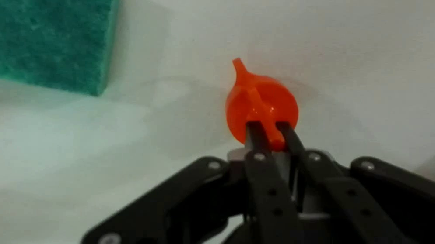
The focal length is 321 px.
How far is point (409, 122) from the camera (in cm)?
23.0
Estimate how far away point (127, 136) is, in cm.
21.1
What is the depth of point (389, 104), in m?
0.224
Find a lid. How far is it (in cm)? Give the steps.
Location: (261, 102)
Endpoints: (226, 97), (298, 114)
Size in pixels = √((298 - 226)² + (114 - 97)²) = 74 px
Physical size ≈ 4.3 cm
Depth = focal length · physical size / size in pixels = 321 · 4.3 / 74 = 18.7 cm
